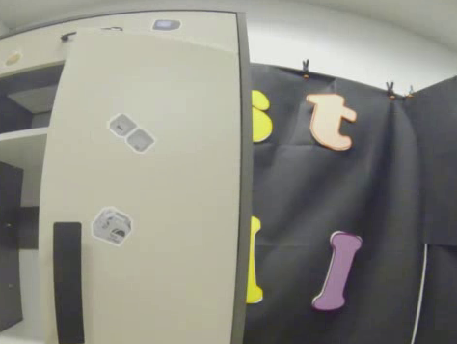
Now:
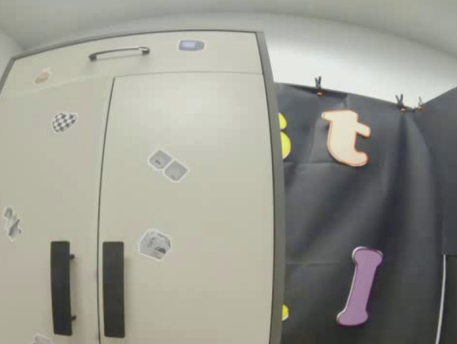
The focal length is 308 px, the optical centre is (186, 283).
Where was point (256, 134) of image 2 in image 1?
[227, 110]
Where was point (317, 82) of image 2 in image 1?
[305, 65]
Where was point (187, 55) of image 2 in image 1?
[161, 34]
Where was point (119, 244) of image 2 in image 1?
[75, 226]
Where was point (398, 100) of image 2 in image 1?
[388, 87]
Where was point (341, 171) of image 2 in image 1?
[323, 154]
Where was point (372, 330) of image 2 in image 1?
[348, 317]
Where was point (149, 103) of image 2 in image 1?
[116, 81]
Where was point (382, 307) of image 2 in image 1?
[359, 294]
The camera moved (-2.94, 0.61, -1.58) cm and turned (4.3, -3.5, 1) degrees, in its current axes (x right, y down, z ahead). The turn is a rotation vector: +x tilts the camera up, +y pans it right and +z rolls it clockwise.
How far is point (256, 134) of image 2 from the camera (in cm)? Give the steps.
Match in image 1: (227, 110)
Lens distortion: too large to triangulate
Estimated depth ≈ 40.0 cm
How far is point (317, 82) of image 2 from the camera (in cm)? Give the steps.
Match in image 1: (305, 65)
Lens distortion: too large to triangulate
Estimated depth ≈ 89.1 cm
